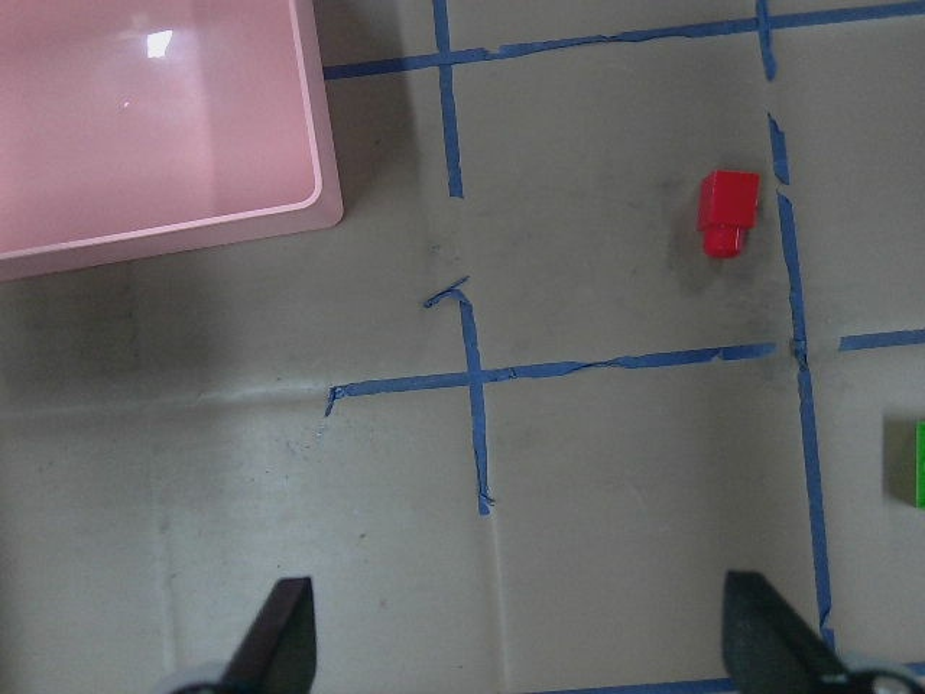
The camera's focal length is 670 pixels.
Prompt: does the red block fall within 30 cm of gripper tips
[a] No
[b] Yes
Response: a

